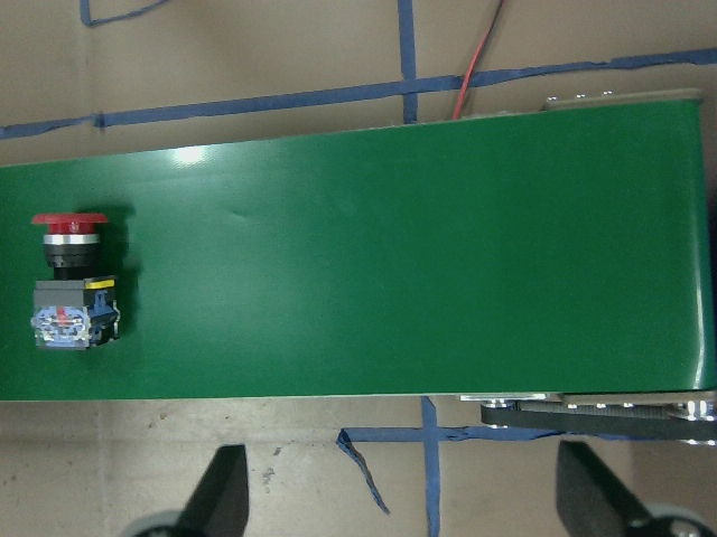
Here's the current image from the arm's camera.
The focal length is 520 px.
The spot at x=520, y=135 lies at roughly 27.9 cm from the camera.
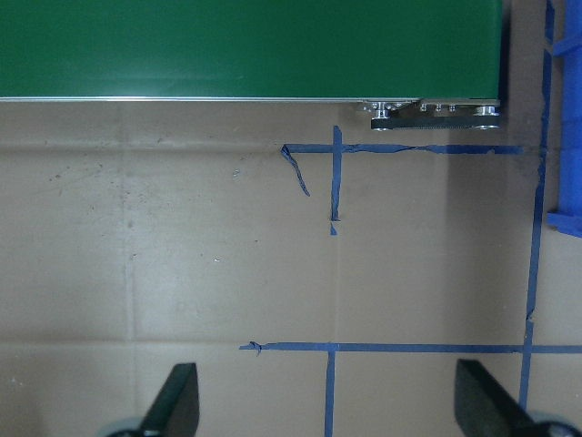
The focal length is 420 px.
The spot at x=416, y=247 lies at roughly 49.9 cm from the camera.
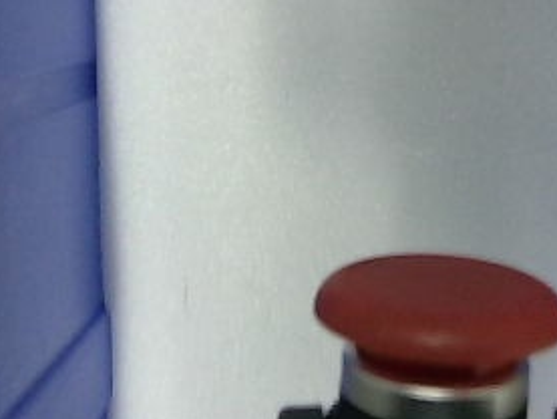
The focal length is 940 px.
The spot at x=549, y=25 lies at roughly 29.4 cm from the camera.
